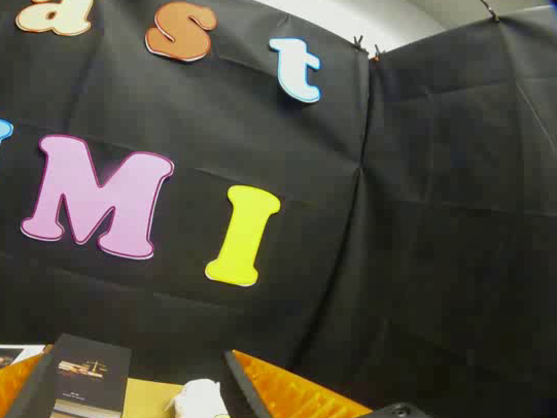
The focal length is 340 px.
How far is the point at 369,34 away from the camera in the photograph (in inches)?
53.18

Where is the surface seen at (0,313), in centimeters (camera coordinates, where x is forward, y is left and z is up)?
(59.7, 67.4, -31.5)

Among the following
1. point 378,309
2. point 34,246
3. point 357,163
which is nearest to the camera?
point 34,246

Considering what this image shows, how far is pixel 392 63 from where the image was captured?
121.5 cm

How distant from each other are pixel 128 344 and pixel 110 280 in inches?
8.37

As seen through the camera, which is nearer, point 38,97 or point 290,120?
point 38,97

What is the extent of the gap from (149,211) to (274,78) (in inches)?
24.46

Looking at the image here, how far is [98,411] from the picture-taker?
36.2 centimetres

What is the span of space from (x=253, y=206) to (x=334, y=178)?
0.315 m

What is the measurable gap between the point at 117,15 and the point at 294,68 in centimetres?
59.5

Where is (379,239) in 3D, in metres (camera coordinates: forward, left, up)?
(1.063, -0.335, -0.104)

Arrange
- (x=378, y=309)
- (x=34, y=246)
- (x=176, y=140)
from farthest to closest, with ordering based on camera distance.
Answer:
(x=378, y=309), (x=176, y=140), (x=34, y=246)

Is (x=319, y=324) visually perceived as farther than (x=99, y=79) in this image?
Yes

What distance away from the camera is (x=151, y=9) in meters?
0.828

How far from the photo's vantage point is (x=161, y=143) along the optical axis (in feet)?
2.705

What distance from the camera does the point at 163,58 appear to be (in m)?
0.839

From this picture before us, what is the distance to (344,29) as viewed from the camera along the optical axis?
50.13 inches

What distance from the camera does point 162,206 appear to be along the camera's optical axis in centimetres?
82.3

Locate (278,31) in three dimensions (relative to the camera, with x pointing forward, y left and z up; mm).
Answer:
(1057, -64, 709)

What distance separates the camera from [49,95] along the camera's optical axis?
0.683 metres

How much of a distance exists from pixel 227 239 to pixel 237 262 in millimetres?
79

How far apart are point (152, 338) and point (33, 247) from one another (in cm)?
42.3

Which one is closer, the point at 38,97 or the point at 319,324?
the point at 38,97
